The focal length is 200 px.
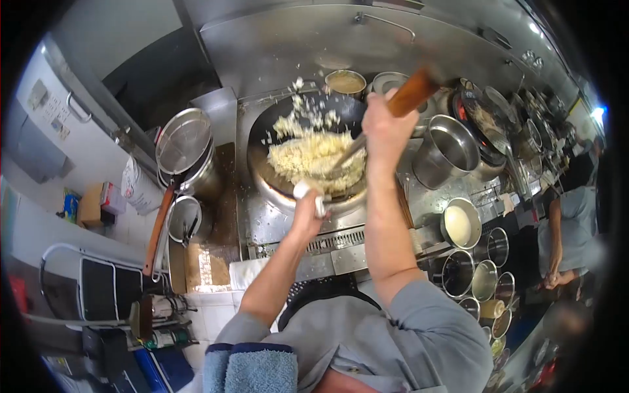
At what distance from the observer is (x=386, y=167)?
0.26m

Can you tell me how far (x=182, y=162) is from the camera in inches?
21.55

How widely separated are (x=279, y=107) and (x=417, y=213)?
0.64 meters

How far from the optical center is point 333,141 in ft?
1.88

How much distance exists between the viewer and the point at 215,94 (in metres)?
0.86

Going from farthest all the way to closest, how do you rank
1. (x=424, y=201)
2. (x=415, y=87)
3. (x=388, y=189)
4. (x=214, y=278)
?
(x=424, y=201)
(x=214, y=278)
(x=388, y=189)
(x=415, y=87)

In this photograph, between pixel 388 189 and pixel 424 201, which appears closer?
pixel 388 189

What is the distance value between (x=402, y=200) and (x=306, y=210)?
1.332ft

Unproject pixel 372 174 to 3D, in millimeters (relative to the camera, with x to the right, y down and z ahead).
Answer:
(95, -35, 273)

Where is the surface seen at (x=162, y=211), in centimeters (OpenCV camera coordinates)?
(-39.4, 3.4, 45.4)

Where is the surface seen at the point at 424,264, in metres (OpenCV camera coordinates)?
(0.424, 0.234, 0.599)

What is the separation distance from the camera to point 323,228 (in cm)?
72.3

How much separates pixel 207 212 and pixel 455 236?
2.868 feet

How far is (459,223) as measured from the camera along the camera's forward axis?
0.55 meters

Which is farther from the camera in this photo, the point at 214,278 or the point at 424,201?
the point at 424,201

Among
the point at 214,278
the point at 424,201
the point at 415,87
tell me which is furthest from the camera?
the point at 424,201

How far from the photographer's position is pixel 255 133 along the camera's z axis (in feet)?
2.03

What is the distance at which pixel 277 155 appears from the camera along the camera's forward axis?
0.59m

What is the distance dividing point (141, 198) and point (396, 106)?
179.5cm

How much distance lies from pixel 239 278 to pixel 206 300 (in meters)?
0.92

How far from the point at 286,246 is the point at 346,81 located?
849mm

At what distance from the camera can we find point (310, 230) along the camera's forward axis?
1.426ft

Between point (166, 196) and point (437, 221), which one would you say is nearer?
point (166, 196)
